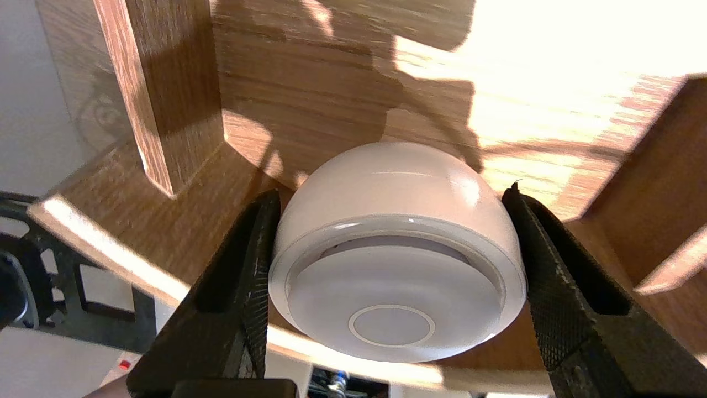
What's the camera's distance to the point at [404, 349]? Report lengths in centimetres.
I'd estimate 10.5 cm.
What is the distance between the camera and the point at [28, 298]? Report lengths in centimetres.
It's roughly 32.2 cm from the lens.
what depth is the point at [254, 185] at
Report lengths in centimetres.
Approximately 23.2 cm.
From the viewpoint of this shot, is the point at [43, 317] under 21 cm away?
no
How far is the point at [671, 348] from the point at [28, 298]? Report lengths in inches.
Straight line: 17.4 in.
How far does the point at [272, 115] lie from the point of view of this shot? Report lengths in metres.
0.228 m or so.
